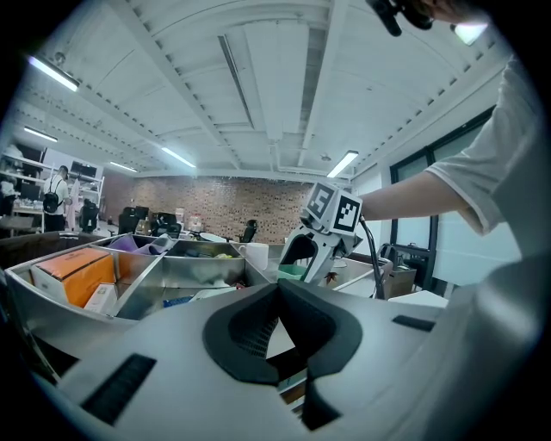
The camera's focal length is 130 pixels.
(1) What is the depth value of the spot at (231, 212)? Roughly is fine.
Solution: I'd estimate 12 feet.
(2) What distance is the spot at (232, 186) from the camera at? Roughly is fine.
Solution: It's roughly 12 feet from the lens.
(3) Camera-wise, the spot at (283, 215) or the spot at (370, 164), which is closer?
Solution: Going with the spot at (370, 164).
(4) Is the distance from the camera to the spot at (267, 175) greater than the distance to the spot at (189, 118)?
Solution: Yes.
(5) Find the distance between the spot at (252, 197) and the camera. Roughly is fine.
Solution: Roughly 12 feet from the viewpoint.
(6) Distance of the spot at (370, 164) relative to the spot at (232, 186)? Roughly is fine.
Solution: About 12 feet, straight-line.
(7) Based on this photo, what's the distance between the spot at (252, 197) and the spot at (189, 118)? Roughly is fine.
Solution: roughly 8 feet
